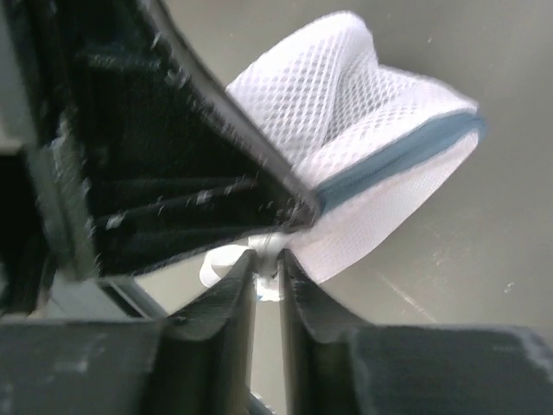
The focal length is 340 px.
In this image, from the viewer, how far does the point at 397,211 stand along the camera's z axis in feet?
0.617

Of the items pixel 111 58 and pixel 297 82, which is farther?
pixel 297 82

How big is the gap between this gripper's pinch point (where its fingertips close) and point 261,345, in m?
0.219

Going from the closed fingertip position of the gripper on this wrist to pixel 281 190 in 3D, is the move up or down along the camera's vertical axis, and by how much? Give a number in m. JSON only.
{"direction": "up", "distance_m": 0.027}

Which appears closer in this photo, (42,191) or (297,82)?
(42,191)

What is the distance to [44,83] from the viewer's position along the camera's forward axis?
0.199ft

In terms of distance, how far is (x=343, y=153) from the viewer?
0.126 m

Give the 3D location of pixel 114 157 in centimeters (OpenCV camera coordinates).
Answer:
(-4.1, -1.3, 8.5)

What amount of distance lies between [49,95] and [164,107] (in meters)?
0.024

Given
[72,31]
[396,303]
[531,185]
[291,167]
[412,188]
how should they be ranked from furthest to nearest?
[396,303] > [531,185] > [412,188] > [291,167] > [72,31]

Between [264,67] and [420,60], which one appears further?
[420,60]

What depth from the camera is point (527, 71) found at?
24.0 centimetres

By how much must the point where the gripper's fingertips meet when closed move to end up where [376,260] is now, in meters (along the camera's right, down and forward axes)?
(0.089, 0.023, 0.140)

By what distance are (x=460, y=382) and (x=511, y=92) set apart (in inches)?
11.14

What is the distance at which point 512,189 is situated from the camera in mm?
251

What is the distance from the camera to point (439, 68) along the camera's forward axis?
257 millimetres

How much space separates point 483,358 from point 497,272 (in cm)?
27.8

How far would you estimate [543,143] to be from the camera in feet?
0.793

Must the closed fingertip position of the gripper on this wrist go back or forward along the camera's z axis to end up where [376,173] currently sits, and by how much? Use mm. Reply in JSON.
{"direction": "back", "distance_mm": 23}

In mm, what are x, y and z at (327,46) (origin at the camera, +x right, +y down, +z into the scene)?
(23, -75, 153)

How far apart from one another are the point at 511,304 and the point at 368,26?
24.7cm

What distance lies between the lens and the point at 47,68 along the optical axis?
0.061 meters

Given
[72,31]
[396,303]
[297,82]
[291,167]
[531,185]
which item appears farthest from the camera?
[396,303]

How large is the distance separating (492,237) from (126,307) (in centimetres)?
37.4

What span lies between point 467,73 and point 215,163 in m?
0.239

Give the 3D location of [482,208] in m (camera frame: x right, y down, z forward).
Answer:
(0.159, -0.001, 0.259)

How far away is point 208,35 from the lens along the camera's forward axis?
12.29 inches
